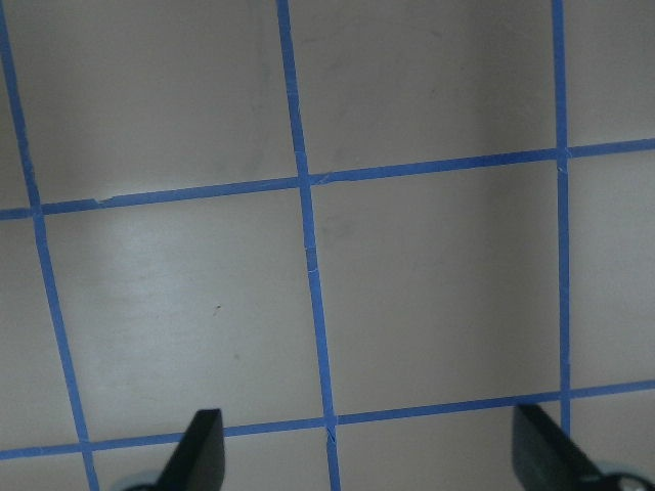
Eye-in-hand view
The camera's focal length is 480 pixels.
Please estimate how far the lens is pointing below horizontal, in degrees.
80
